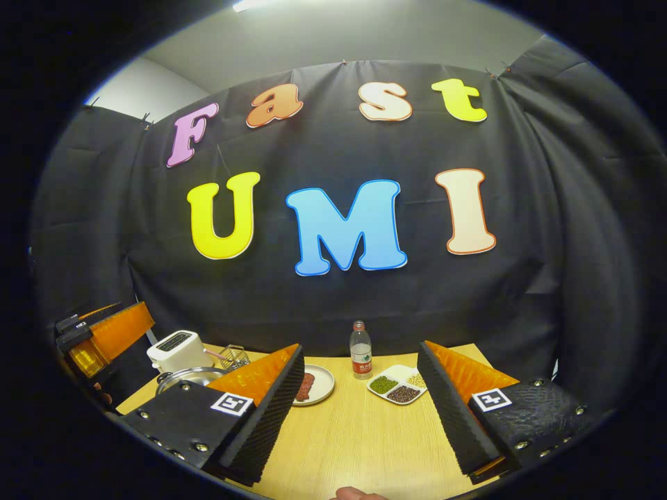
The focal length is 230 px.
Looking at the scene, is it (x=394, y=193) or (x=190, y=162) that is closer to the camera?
(x=394, y=193)

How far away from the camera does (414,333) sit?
65.0 centimetres

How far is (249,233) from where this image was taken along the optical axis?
69.3cm

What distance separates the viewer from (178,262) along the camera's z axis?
735 millimetres

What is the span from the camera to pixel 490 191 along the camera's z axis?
569 millimetres

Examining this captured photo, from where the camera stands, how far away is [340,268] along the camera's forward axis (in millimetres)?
674

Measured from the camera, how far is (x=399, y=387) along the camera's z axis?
19.26 inches

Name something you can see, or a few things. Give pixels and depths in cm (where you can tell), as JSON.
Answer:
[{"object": "small wire basket", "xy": [233, 357]}, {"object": "bottle", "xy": [360, 351], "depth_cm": 55.9}, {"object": "plate", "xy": [316, 384], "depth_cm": 55.9}, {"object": "pot", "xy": [190, 374], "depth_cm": 40.6}, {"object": "toaster", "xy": [177, 351]}]

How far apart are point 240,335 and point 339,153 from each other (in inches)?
31.85

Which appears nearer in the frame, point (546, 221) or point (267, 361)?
point (267, 361)

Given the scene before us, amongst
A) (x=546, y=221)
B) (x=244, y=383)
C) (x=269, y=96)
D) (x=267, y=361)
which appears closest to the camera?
(x=244, y=383)

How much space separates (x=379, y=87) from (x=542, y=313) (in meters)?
1.14

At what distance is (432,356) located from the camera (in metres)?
0.11

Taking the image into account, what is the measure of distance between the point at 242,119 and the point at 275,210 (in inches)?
19.21

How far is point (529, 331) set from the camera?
51.2 centimetres

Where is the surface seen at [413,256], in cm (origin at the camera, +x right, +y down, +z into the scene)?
(24.0, 2.2, 63.5)

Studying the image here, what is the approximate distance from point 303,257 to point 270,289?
0.17m

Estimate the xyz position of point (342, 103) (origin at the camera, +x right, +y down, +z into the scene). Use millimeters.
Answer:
(16, -607, 644)
